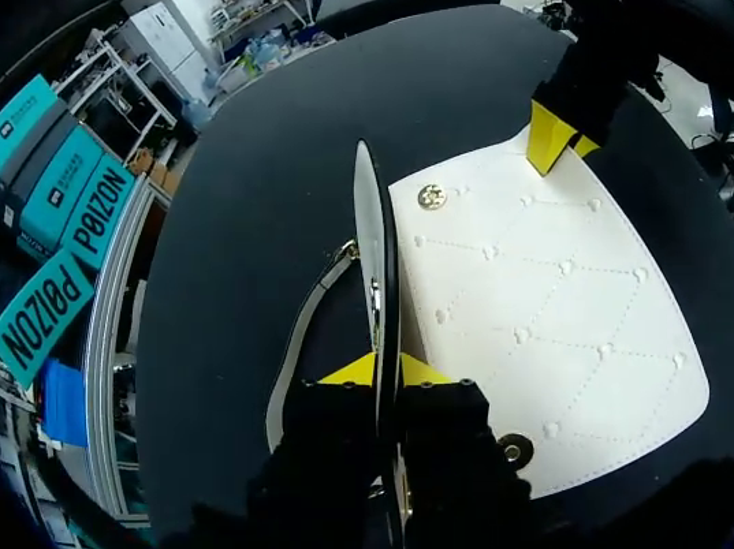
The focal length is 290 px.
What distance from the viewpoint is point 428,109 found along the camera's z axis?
10.32 inches

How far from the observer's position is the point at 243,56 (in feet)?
8.95

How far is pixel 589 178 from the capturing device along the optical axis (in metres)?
0.12

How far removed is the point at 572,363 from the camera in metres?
0.10

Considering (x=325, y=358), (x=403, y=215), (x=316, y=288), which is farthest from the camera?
(x=316, y=288)

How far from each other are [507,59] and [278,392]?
1.445ft

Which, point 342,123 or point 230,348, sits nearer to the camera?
point 230,348

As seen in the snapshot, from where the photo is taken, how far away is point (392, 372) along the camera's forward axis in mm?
103

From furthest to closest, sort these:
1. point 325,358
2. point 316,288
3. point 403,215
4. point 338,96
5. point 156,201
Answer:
1. point 156,201
2. point 338,96
3. point 316,288
4. point 325,358
5. point 403,215

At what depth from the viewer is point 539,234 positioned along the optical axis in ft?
0.43

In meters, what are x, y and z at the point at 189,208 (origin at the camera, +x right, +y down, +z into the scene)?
(-0.270, -0.094, 0.369)

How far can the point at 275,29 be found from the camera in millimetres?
2750

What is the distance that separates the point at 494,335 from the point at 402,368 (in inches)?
1.98

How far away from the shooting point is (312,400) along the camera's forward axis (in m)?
0.08

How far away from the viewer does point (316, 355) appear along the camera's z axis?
0.653ft

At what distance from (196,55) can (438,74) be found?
446.6cm

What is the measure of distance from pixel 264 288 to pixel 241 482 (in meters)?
0.17

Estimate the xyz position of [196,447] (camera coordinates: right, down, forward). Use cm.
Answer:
(-16.5, 16.7, 20.4)

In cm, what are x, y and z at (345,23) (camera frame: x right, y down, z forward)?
(-9.1, -81.2, 68.0)

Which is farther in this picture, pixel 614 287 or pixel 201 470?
pixel 201 470

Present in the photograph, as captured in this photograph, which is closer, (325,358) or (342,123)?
(325,358)

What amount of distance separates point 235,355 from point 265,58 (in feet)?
12.15

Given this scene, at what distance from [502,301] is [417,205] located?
7.9cm
